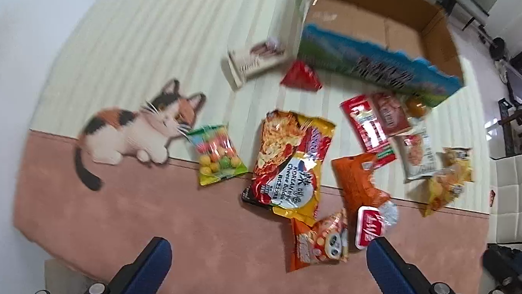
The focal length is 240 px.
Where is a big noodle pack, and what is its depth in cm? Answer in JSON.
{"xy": [290, 161], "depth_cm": 36.8}
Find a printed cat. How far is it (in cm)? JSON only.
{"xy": [139, 134], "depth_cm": 39.1}
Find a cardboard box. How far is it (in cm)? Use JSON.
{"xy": [379, 34], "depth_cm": 45.8}
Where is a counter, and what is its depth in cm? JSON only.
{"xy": [209, 254], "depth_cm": 36.1}
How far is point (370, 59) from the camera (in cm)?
34.5
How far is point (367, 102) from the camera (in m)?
0.425
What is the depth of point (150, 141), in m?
0.390
